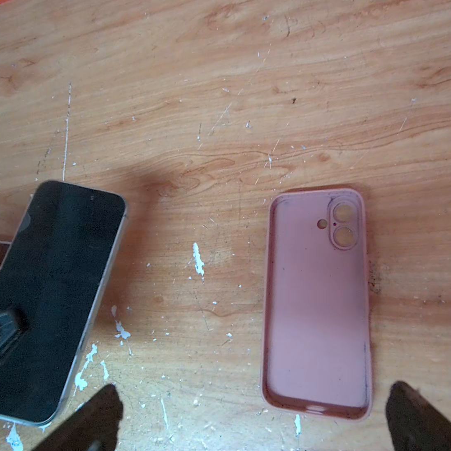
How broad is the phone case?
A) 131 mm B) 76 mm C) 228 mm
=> B) 76 mm
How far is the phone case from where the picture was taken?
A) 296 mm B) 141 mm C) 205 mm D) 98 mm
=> C) 205 mm
